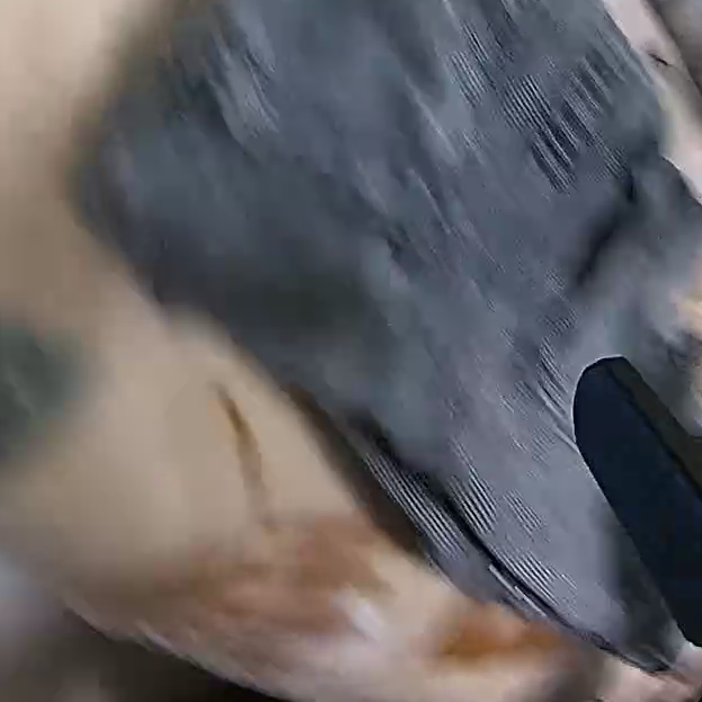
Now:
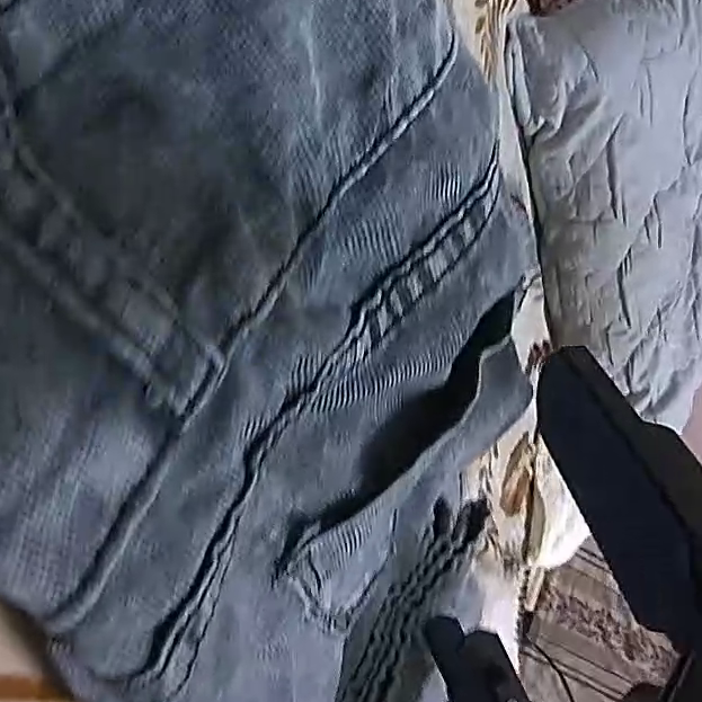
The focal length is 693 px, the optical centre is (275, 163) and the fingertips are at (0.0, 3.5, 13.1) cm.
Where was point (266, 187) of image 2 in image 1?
[435, 81]
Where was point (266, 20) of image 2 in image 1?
out of view
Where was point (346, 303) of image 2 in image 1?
[522, 154]
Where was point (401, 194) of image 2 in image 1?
[536, 67]
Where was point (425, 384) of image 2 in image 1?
[592, 200]
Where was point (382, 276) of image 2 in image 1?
[543, 130]
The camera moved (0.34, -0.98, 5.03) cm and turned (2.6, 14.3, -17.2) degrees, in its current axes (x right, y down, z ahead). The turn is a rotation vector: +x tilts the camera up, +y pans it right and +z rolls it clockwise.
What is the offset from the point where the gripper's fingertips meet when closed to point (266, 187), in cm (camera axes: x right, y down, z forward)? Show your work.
Same point in image 1: (435, 81)
Lens distortion: small
Without the rotation = (435, 81) rotated by (-2.6, -14.3, 17.2) degrees = (273, 138)
Disparity in y = 138 - 187 = -49 px
Pixels from centre = 138 - 163 = -25 px
Depth = (focal length * move down - pixels from centre * move ahead) / disparity = (693 * (-0.98) - (-25) * 5.03) / (-49) = (-679.14 - (-125.75)) / (-49) = -553.39 / (-49) = 11.3 cm
Right of the camera = (x - centre x) * depth / focal length = (266 - 275) * 11.3 / 693 = -0.1 cm
Down from the camera = (y - centre y) * depth / focal length = (187 - 163) * 11.3 / 693 = 0.4 cm
Offset = (right, down, depth) - fingertips = (-0.1, 0.4, 11.3) - (0.0, 3.5, 13.1) = (-0.1, -3.1, -1.8) cm
Between the fingers? no
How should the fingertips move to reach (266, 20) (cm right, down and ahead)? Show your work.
Same point in image 1: out of view, so can't triangulate
Depth ~ 12.1 cm
Right of the camera = (x - centre x) * depth / focal length = (266 - 275) * 12.1 / 693 = -0.2 cm
Down from the camera = (y - centre y) * depth / focal length = (20 - 163) * 12.1 / 693 = -2.5 cm
Offset = (right, down, depth) - fingertips = (-0.2, -2.5, 12.1) - (0.0, 3.5, 13.1) = (-0.2, -6.0, -1.0) cm
Between the fingers? no
